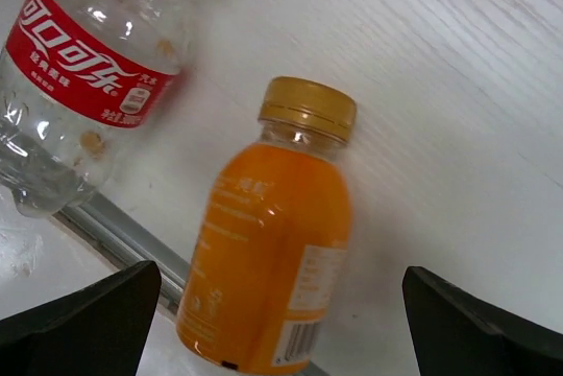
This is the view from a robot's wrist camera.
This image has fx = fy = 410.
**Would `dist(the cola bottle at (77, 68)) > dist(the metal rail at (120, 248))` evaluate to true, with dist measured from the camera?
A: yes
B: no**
B

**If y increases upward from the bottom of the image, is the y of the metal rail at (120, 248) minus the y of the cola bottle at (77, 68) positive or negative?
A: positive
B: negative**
B

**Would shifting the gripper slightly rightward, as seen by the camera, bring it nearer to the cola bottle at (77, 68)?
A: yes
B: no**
B

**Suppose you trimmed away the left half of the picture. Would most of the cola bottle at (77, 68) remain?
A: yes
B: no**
B

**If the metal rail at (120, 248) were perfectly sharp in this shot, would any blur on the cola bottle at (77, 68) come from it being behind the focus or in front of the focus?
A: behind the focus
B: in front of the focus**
B

